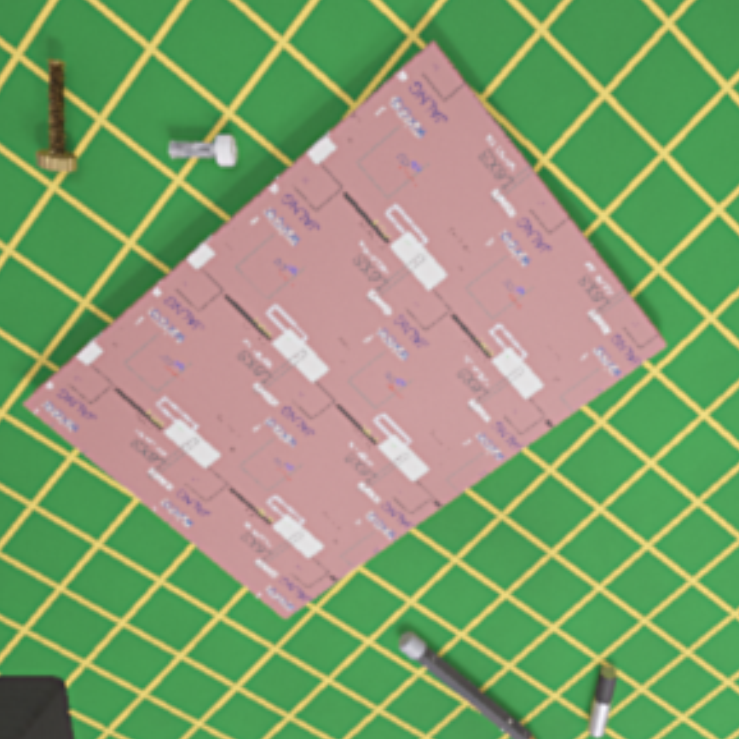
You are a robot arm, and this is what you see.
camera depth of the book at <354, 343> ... 0.397 meters
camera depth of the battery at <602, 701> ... 0.478 meters
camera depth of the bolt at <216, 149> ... 0.368 meters
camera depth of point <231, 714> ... 0.510 meters
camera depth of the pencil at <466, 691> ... 0.481 meters
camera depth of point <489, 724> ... 0.504 meters
